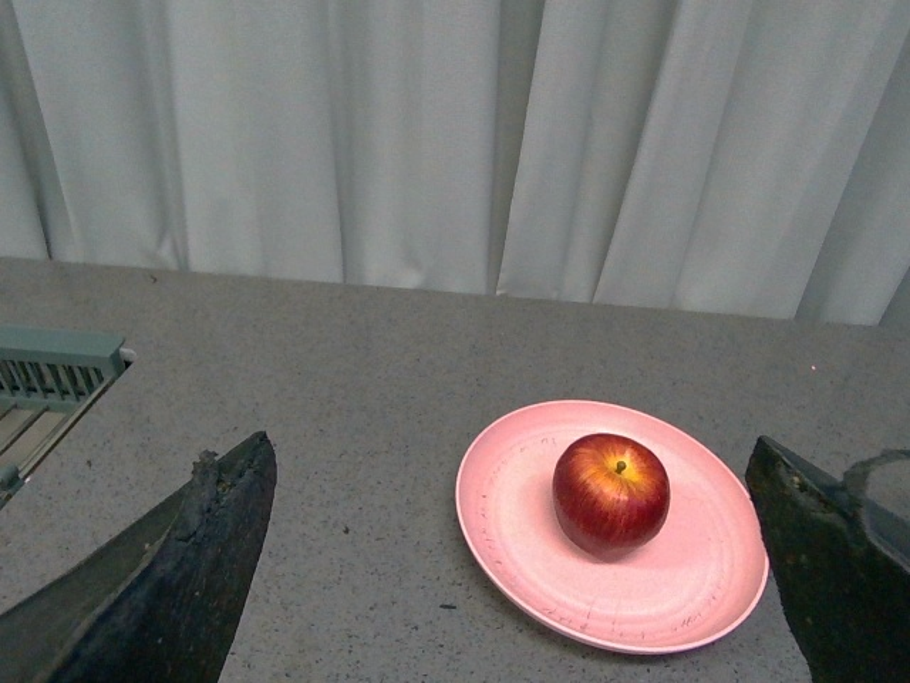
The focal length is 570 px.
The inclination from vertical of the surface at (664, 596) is 87°.
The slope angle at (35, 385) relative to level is 85°.
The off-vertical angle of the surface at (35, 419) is 82°.
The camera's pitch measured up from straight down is 57°.
